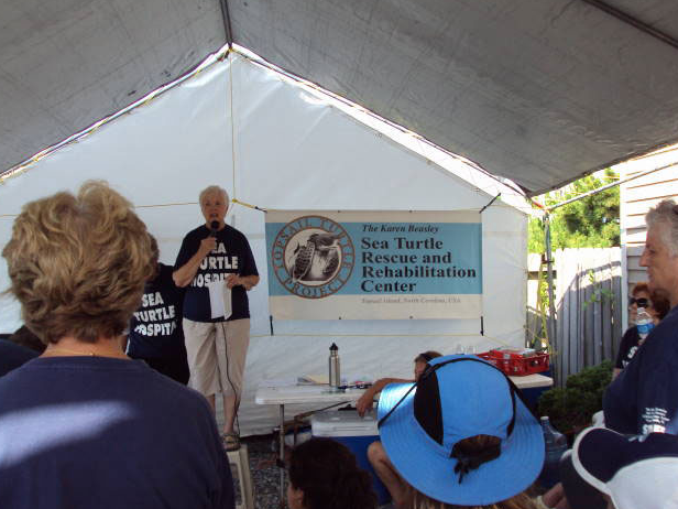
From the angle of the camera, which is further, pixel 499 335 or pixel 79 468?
pixel 499 335

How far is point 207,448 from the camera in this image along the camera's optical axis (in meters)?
0.96

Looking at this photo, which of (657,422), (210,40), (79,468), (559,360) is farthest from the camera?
(559,360)

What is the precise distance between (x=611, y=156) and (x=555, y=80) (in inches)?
40.2

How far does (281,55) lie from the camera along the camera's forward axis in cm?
422

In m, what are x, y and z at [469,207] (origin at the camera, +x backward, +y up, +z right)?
(-4.77, 0.39, 1.08)

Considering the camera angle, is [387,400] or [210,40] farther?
[210,40]

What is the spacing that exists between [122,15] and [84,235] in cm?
254

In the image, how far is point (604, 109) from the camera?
3.01 m

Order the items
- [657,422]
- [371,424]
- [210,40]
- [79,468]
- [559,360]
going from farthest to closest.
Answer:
[559,360]
[210,40]
[371,424]
[657,422]
[79,468]

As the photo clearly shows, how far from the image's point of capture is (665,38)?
2.30 metres

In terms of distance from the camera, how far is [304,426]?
3.98 metres

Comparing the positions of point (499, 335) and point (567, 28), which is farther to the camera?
point (499, 335)

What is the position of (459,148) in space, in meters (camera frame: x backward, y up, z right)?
(-4.44, 0.82, 0.93)

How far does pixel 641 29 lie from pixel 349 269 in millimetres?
2890

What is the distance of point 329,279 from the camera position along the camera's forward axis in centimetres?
473

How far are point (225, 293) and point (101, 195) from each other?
2831 millimetres

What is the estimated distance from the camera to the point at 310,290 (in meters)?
4.71

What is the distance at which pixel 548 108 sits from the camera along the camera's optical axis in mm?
3200

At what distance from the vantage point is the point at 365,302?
4737mm

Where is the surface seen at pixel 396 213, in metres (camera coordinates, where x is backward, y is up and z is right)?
(-4.76, 0.34, 0.48)

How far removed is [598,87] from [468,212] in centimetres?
201

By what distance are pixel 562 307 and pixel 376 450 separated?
359cm
